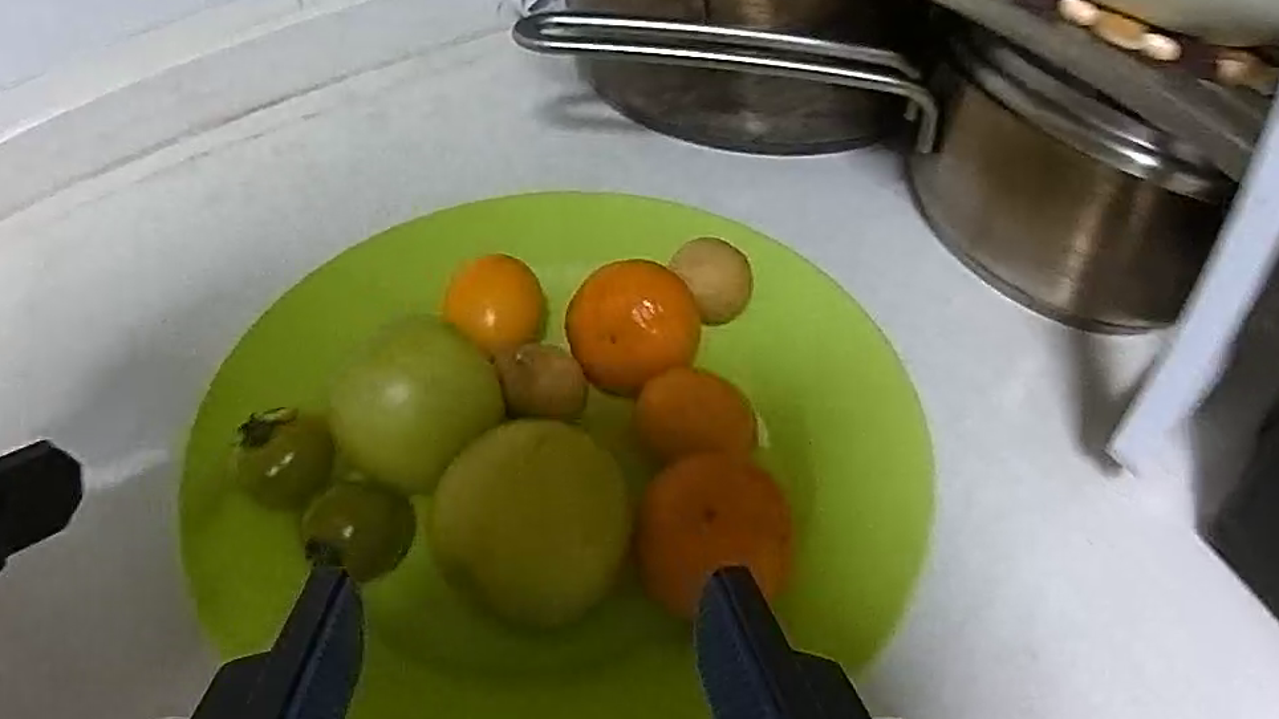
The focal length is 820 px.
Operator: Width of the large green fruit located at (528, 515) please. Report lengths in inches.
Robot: 1.8 inches
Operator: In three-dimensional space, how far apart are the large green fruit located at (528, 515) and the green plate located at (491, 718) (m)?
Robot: 0.051 metres
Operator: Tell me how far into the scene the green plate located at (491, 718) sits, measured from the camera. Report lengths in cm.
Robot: 18.2 centimetres
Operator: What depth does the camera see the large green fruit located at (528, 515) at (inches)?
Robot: 7.2 inches
